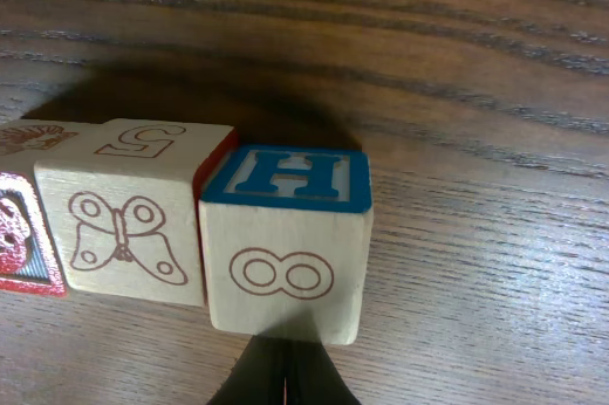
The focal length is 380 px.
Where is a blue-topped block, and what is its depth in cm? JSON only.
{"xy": [282, 177], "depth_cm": 7.3}
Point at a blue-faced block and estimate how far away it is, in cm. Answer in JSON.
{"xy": [285, 205], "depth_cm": 6.4}
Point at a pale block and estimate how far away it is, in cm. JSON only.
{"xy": [121, 186], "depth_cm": 6.6}
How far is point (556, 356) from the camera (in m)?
0.11
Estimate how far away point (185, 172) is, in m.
0.07
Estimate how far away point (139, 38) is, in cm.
8.4
